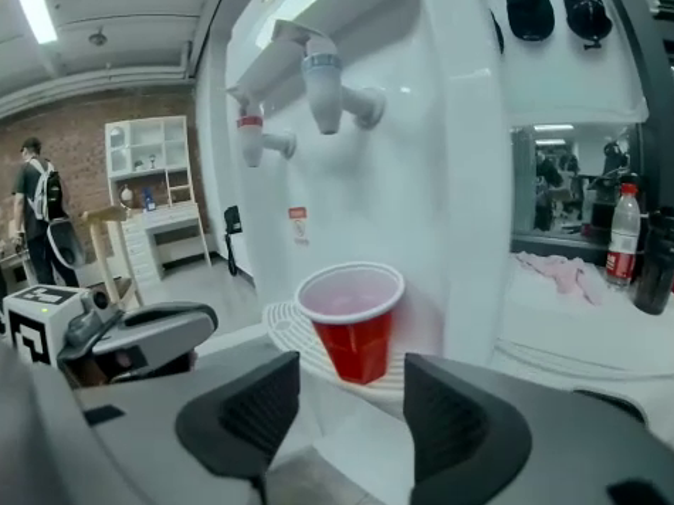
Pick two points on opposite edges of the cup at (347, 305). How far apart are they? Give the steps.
Actual size: about 8.2 cm
Edges: (333, 368), (357, 263)
Apparent size = sqrt((357 - 333)^2 + (368 - 263)^2) = 108 px
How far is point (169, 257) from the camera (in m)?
2.28
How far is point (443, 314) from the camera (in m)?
0.14
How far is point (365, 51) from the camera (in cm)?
12.8
